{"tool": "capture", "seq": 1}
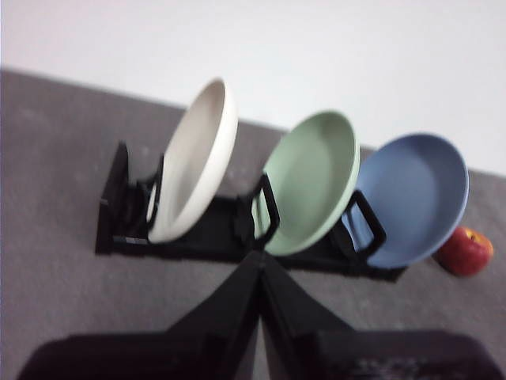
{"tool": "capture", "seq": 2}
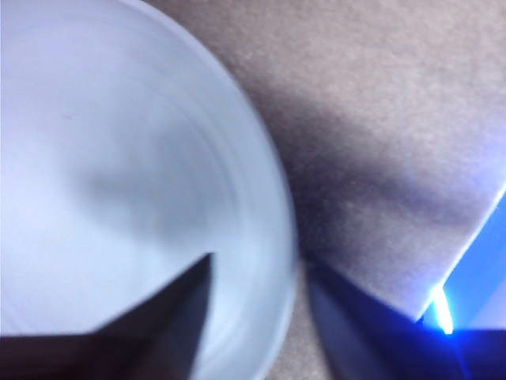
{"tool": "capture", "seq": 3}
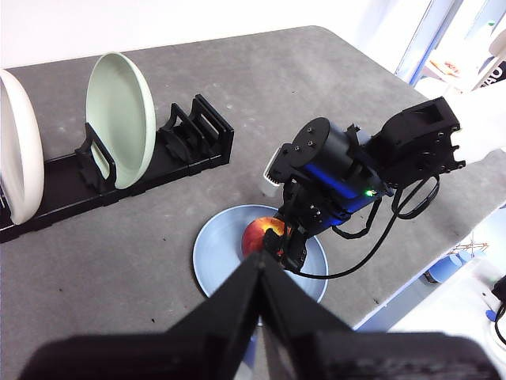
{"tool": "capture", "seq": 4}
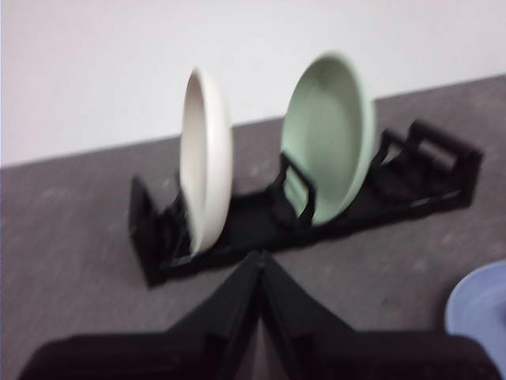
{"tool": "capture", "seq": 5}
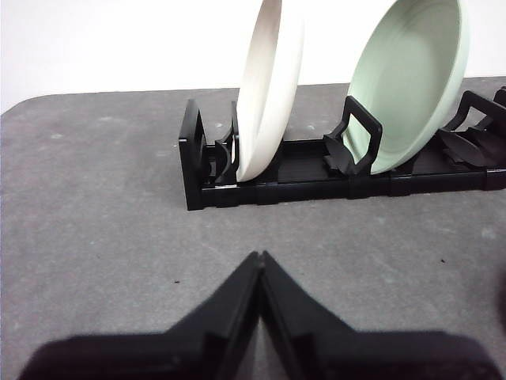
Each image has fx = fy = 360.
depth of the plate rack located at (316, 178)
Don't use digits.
sixteen inches
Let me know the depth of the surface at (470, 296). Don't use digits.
eleven inches
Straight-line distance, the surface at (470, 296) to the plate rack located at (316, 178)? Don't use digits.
eight inches
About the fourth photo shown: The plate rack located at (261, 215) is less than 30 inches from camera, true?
yes
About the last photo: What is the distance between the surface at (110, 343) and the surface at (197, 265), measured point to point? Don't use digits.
ten inches
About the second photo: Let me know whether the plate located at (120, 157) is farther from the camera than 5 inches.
yes
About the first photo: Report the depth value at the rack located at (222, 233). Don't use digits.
nineteen inches
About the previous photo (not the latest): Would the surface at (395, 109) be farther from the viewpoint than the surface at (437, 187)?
yes
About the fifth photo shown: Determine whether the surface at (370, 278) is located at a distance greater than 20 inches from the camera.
no
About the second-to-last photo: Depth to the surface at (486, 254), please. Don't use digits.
fifteen inches
